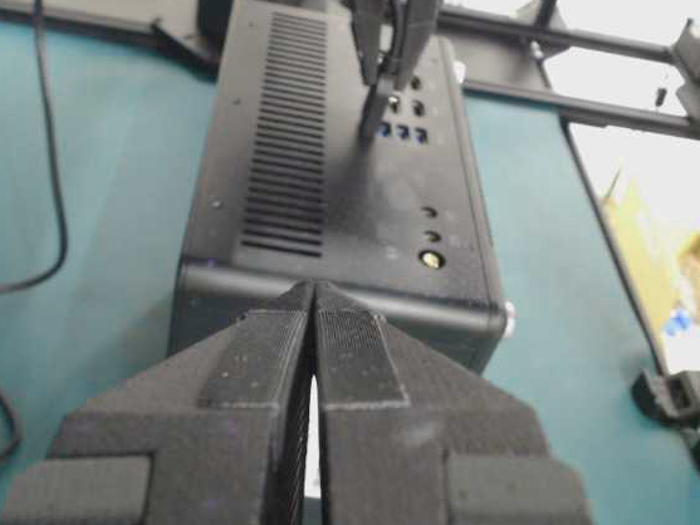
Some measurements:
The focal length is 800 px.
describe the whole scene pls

A black electronics box with a slotted vent and a row of ports sits on a teal surface. Black gripper jaws point at it from the near side, and another dark tool reaches down by the ports. A black cable runs along the left and dark frame bars border the work area.

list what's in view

Black vented box with ports, gripper jaws, another black tool, black cable, teal surface, dark frame bars

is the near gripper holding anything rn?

No, its jaws are closed with nothing visible between them.

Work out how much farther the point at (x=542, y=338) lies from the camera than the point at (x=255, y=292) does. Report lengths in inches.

Estimated 11.7 in.

